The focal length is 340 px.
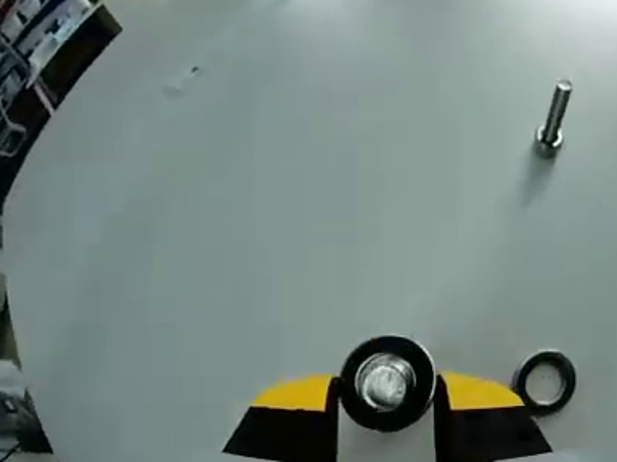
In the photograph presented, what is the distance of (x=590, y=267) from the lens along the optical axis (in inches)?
5.56

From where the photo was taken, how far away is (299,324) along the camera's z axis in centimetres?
20.0

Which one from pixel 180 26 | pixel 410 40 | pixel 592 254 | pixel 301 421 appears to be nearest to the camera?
pixel 301 421

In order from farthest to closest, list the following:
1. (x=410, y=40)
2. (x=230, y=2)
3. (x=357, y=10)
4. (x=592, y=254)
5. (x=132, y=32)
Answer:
(x=132, y=32) → (x=230, y=2) → (x=357, y=10) → (x=410, y=40) → (x=592, y=254)

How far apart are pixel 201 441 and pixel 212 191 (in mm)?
192

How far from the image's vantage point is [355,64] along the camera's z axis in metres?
0.271

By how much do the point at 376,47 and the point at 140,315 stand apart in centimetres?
31.2

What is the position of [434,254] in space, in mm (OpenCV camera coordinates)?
(71, 14, 184)

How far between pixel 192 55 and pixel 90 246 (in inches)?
10.97

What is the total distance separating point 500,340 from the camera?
0.151 meters

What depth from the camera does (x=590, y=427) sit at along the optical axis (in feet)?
0.359

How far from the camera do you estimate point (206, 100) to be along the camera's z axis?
0.338m

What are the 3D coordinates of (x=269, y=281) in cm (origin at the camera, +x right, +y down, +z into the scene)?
(-2.6, 3.3, 22.0)

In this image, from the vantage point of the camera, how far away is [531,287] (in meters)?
0.154

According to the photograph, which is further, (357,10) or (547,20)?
(357,10)

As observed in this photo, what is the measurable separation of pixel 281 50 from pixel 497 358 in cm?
33.9

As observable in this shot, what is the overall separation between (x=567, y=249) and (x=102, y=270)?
1.297ft

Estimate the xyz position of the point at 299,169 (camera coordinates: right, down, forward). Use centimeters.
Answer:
(-0.7, -4.5, 24.6)

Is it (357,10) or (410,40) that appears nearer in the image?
(410,40)

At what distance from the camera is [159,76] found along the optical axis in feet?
1.388

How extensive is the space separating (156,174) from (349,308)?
9.56 inches

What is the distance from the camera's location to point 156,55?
0.472 metres

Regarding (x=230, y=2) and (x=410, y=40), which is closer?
(x=410, y=40)
